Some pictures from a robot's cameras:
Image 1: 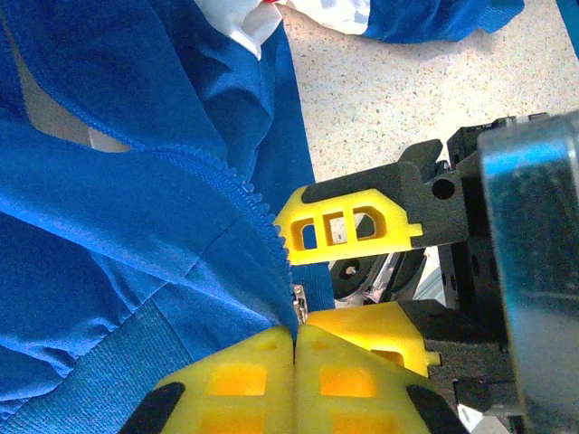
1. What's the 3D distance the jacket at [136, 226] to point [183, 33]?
about 0.18 meters
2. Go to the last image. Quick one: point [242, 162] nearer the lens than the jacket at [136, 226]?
no
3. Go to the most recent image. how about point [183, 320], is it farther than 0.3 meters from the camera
no
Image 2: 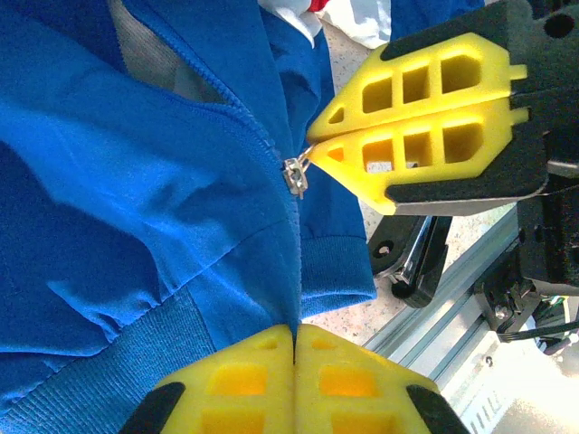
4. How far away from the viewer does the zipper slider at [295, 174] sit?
about 0.12 meters
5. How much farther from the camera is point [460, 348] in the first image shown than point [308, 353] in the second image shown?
0.02 meters
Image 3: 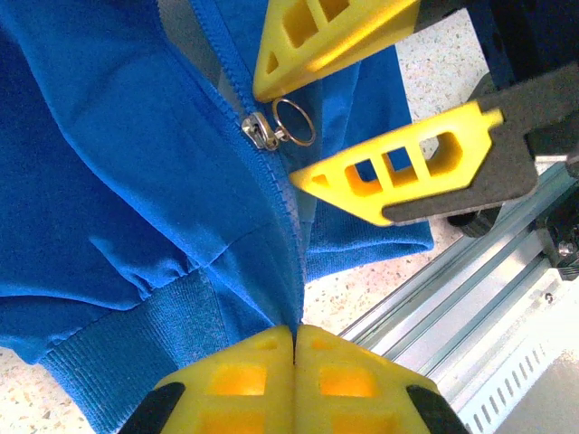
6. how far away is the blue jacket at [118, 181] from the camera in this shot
about 0.11 meters
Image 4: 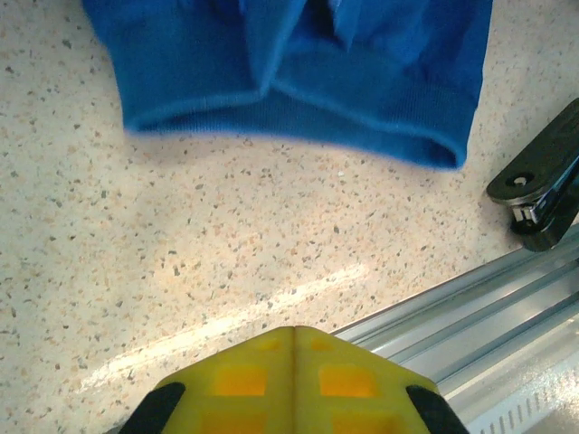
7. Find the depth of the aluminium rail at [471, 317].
about 0.27 meters
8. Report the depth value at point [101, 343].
about 0.18 meters
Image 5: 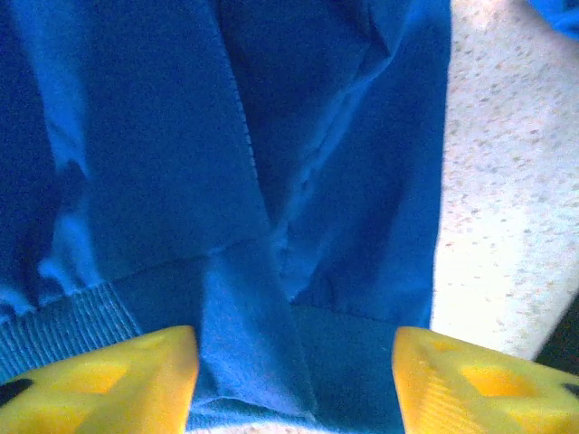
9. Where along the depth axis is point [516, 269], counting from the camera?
about 0.19 meters
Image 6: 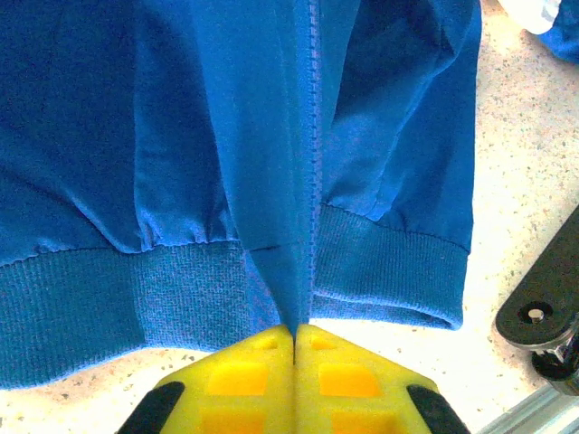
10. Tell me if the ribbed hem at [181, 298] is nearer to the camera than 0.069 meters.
no
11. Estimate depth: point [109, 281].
about 0.14 meters
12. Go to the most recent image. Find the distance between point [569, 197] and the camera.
about 0.27 meters
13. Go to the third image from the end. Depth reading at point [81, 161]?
about 0.17 meters
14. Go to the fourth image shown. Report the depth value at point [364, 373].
about 0.07 meters
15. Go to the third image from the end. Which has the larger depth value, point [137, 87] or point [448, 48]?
point [448, 48]
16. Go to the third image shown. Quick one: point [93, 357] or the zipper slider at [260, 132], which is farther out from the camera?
point [93, 357]
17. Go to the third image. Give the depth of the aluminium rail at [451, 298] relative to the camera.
about 0.28 meters
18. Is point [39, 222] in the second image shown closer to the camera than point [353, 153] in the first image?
yes
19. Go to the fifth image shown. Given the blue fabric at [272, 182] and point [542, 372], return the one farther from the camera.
the blue fabric at [272, 182]
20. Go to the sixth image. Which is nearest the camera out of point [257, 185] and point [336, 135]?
point [257, 185]
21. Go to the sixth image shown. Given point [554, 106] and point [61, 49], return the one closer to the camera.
point [61, 49]
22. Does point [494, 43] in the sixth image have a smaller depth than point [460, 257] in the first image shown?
no
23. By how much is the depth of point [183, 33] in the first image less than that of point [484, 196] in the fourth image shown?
0.06 meters
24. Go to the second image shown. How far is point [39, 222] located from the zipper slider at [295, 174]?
about 0.12 meters
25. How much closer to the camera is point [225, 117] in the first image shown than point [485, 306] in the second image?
0.13 meters
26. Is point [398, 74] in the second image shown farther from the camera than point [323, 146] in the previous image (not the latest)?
no
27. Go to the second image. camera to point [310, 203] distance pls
about 0.25 meters
